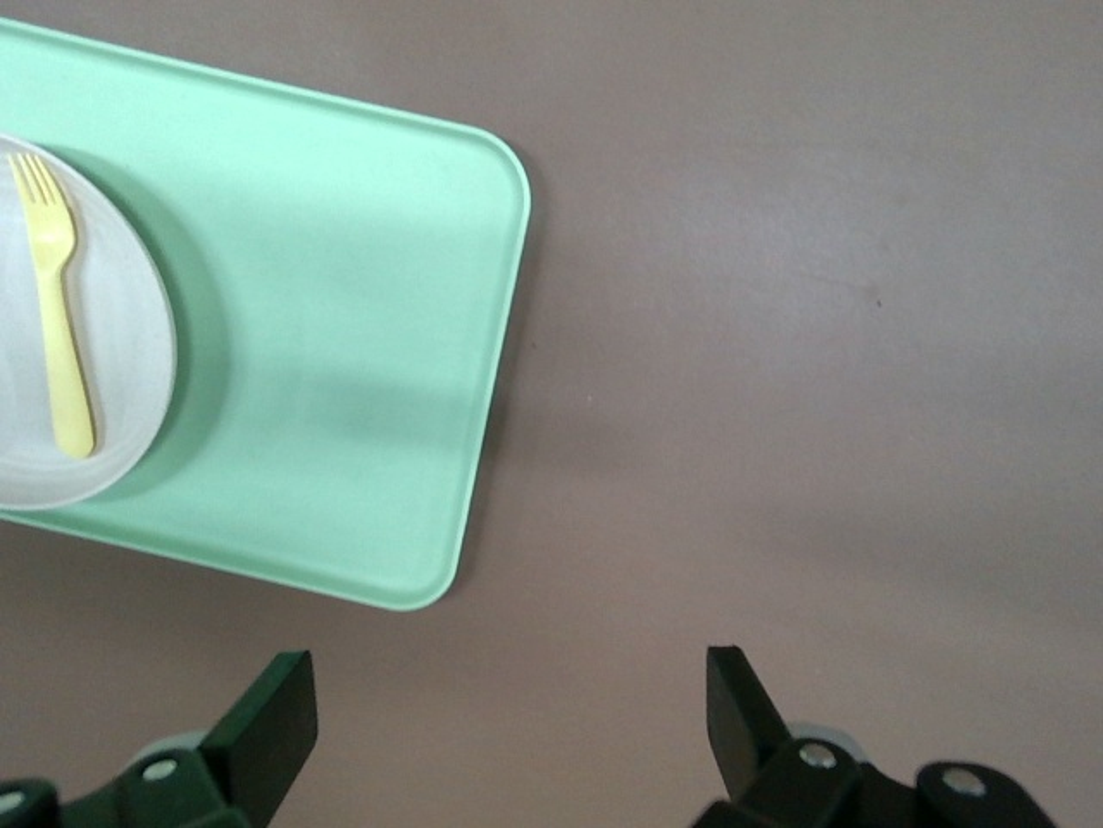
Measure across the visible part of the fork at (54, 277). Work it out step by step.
Actual size ≈ 15.8 cm
Edge pixels: (35, 155), (84, 455)
Size in the image = √((84 − 35)² + (455 − 155)²) = 304 px
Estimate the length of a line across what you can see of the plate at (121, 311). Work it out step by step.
Actual size ≈ 17.3 cm
Edge pixels: (87, 181), (87, 497)
Size in the image = 497 − 181 = 316 px
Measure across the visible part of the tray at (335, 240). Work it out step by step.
Actual size ≈ 27.3 cm
Edge pixels: (168, 555), (276, 85)
Size in the image = √((276 − 168)² + (555 − 85)²) = 482 px
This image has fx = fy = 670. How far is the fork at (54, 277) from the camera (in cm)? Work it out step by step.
Depth = focal length × actual size / size in the image = 670 × 15.8 / 304 = 34.8 cm
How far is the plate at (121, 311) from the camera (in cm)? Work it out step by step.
Depth = focal length × actual size / size in the image = 670 × 17.3 / 316 = 36.7 cm
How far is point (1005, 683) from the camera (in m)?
0.384
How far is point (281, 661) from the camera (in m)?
0.140
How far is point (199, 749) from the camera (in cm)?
11.3
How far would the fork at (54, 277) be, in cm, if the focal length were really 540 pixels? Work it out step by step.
Depth = focal length × actual size / size in the image = 540 × 15.8 / 304 = 28.1 cm
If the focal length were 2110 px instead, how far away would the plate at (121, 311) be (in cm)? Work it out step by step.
Depth = focal length × actual size / size in the image = 2110 × 17.3 / 316 = 115.5 cm
